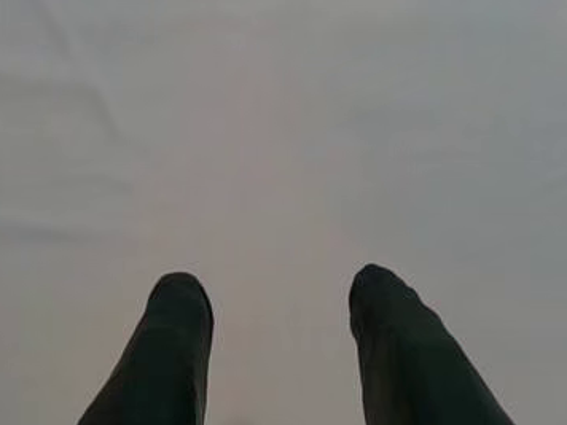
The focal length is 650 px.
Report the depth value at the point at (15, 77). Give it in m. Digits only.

0.30

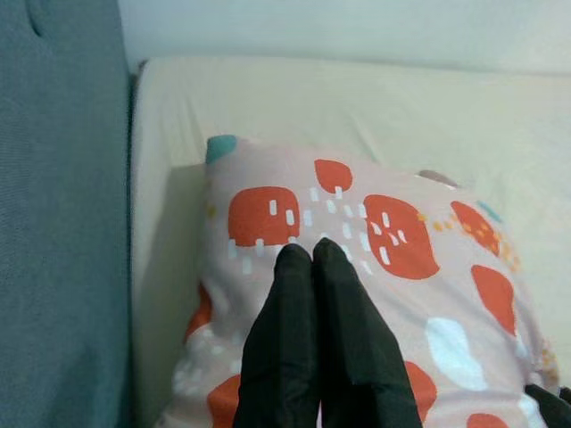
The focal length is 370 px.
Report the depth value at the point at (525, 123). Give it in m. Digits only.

0.75

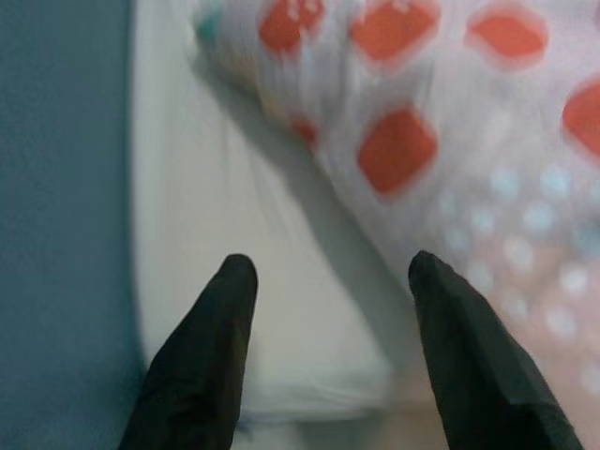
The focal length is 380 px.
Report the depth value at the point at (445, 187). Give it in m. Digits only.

0.21

